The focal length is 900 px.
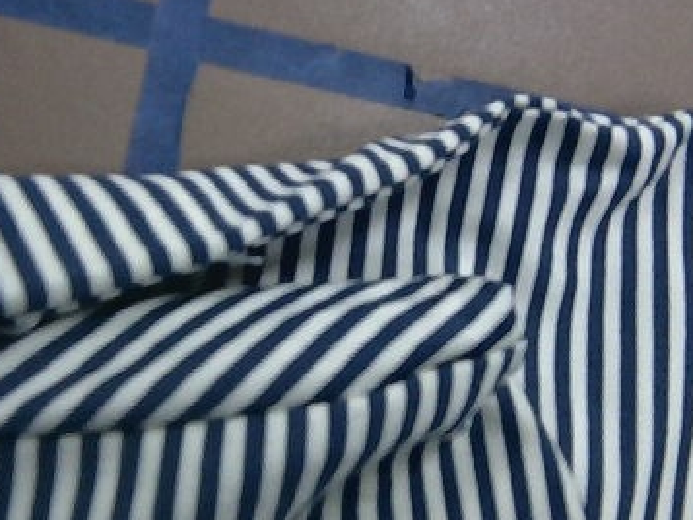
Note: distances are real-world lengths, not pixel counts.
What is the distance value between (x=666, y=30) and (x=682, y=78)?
12 mm

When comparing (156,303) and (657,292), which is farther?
(657,292)

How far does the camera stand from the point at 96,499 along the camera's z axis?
0.147 metres

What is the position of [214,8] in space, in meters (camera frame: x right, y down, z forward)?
(-0.026, -0.050, 0.178)

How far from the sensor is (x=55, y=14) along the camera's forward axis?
169mm

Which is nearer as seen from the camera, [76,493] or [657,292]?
[76,493]

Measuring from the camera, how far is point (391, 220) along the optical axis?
0.175 metres

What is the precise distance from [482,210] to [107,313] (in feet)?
0.248

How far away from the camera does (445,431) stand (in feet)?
0.547

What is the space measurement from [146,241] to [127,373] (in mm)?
23

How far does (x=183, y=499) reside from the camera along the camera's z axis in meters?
0.148

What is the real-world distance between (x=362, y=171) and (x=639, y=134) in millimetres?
61

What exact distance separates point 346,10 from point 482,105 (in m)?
0.034

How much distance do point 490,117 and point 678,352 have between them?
6.1 cm

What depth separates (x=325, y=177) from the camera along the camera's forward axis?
6.65 inches

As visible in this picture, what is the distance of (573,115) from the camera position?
0.611 feet

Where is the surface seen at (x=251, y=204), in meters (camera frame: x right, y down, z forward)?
(-0.017, -0.010, 0.164)

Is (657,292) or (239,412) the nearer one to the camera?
(239,412)

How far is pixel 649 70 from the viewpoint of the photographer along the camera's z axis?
0.659ft

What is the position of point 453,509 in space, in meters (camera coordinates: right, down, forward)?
(0.020, 0.046, 0.166)

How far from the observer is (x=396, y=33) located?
0.187 metres
